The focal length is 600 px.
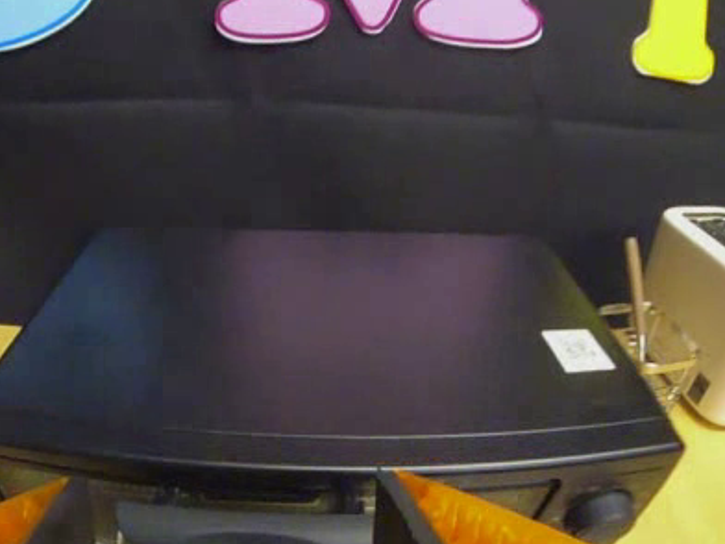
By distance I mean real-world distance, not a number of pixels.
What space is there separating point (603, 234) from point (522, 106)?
9.24 inches

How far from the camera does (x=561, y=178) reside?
68.9cm

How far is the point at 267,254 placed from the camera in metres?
0.404

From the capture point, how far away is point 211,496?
231mm

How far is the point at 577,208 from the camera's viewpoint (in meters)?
0.715

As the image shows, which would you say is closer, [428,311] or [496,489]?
[496,489]

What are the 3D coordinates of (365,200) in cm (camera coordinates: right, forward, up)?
(0.4, 65.1, 8.9)

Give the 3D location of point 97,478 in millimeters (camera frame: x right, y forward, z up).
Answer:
(-108, 223, -105)

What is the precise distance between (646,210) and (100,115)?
690mm

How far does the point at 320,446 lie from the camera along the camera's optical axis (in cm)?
24.0

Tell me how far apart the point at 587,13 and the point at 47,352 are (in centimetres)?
65.9

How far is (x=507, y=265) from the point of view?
16.33 inches

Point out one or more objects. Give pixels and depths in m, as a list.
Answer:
- toaster oven [315, 380]: 0.283 m

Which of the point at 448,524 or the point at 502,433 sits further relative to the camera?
the point at 502,433

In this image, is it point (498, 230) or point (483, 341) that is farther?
point (498, 230)

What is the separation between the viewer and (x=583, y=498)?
0.822 feet

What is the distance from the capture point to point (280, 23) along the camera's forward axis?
534 mm

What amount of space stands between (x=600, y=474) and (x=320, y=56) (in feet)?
1.636
